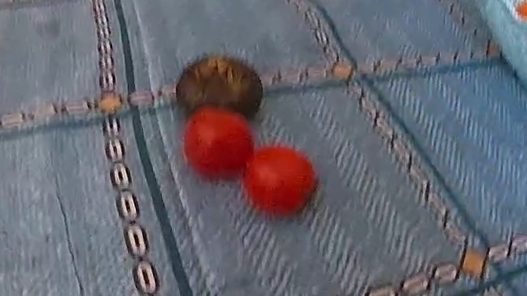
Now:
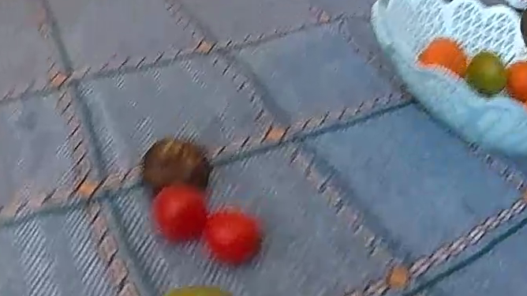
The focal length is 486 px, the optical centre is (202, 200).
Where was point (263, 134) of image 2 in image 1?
[326, 68]
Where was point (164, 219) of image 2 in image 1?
[196, 149]
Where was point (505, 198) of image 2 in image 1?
out of view
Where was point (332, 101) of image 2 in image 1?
[407, 47]
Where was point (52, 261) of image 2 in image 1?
[50, 185]
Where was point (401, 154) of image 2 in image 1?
[482, 117]
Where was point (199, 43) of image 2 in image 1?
out of view
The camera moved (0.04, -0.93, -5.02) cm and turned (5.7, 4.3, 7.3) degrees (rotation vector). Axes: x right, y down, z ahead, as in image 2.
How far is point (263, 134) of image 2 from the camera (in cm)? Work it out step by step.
Same point in image 1: (326, 68)
Lens distortion: too large to triangulate
Estimated depth ~ 31.1 cm
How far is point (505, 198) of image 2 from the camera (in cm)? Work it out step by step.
Same point in image 1: out of view, so can't triangulate
Estimated depth ~ 26.5 cm
